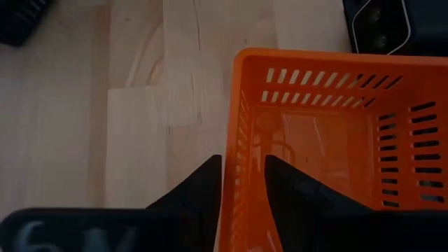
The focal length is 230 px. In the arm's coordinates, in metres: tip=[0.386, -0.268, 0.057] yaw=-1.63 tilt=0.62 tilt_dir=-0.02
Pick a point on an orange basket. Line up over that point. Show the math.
Orange basket: at (339, 112)
Where the gripper would land: (242, 175)
Offset right in the picture ≈ 0.072 m
Offset up in the picture ≈ 0.044 m
Picture right, in the arm's axes = (cos(yaw), sin(yaw)) = (cos(-1.63), sin(-1.63)) = (-0.059, -0.998)
Picture up, in the arm's axes = (-sin(yaw), cos(yaw)) = (0.998, -0.059)
Move = offset right × picture right + offset up × picture up = 0.072 × (-0.059, -0.998) + 0.044 × (0.998, -0.059) = (0.040, -0.074) m
Target = tip + move = (0.386, -0.268) + (0.040, -0.074) = (0.426, -0.342) m
Length of the move = √(0.040² + (-0.074)²) = 0.084 m
Lined up already (within 0.02 m)? 0.084 ≥ 0.02, so no
